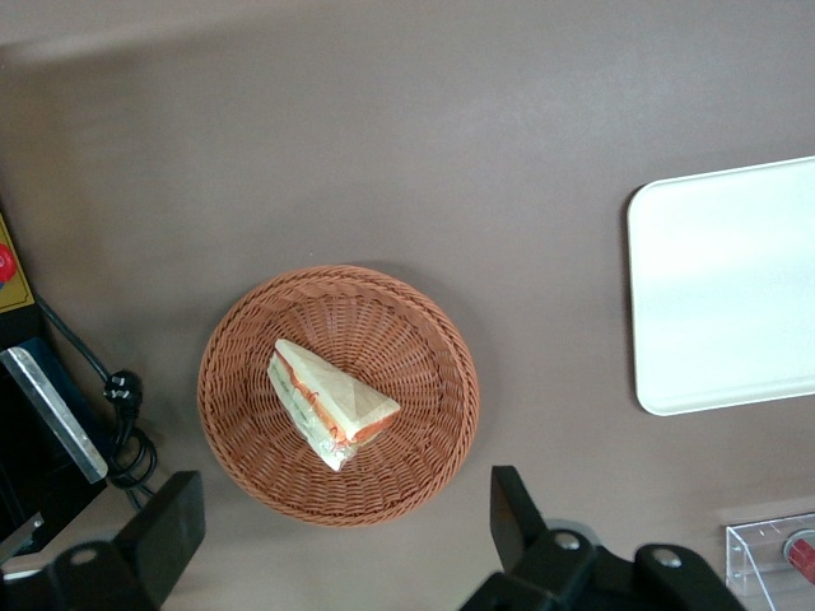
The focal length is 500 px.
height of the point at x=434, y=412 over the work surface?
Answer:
0.016 m.
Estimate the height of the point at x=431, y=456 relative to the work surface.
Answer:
0.034 m.
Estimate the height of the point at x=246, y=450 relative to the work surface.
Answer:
0.034 m.
